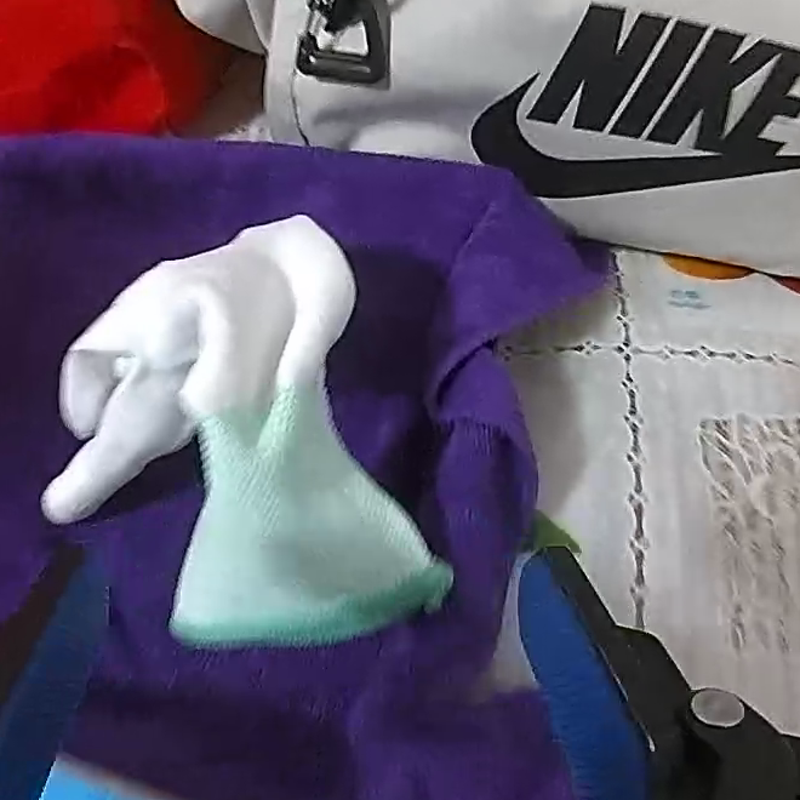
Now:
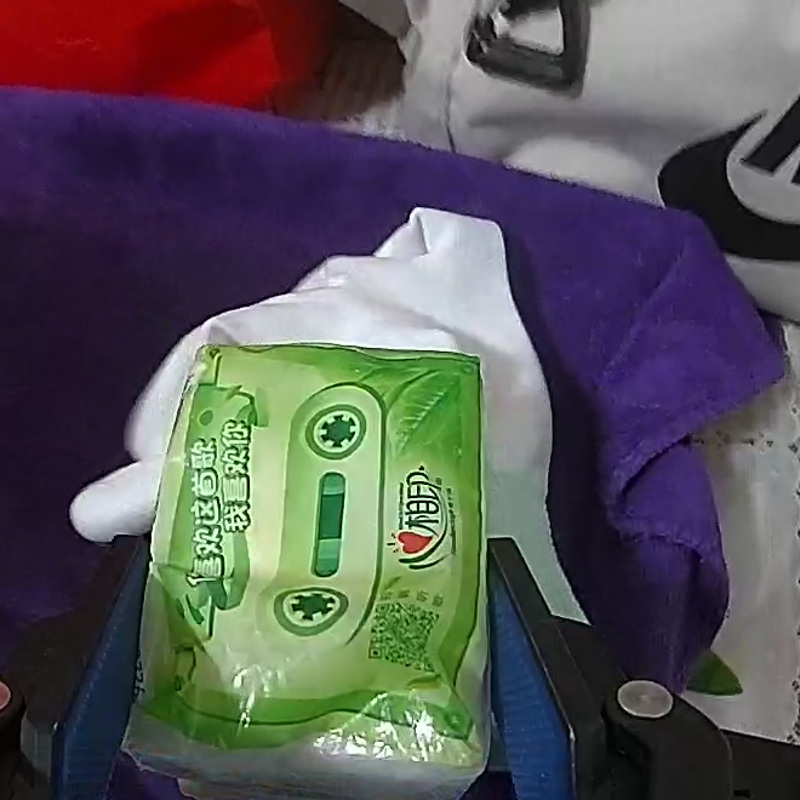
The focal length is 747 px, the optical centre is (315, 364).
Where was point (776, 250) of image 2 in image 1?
[579, 186]
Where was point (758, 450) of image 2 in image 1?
[585, 355]
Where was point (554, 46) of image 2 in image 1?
[362, 50]
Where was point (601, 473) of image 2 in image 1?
[426, 383]
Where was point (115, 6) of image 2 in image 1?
[28, 62]
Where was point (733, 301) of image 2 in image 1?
[538, 233]
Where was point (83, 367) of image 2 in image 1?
[31, 356]
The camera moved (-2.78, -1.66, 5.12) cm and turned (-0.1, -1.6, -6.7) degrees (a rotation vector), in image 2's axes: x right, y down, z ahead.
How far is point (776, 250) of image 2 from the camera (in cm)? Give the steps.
Same point in image 1: (579, 186)
Lens distortion: too large to triangulate
Depth by eye ≈ 17.7 cm
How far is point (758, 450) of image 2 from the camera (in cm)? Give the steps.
Same point in image 1: (585, 355)
Lens distortion: too large to triangulate
Depth by eye ≈ 18.2 cm
